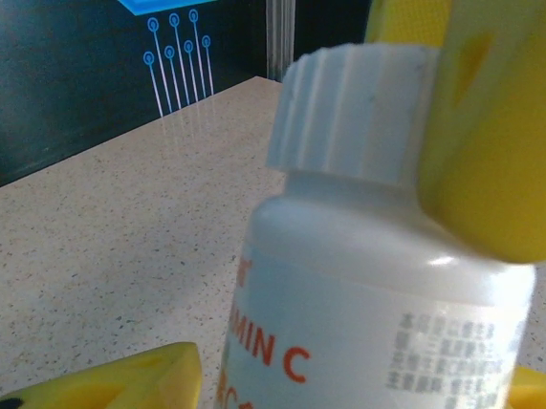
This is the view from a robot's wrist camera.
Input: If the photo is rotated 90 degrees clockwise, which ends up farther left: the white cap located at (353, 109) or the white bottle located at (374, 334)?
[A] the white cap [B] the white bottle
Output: B
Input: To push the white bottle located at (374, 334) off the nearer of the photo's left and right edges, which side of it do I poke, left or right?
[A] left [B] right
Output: A
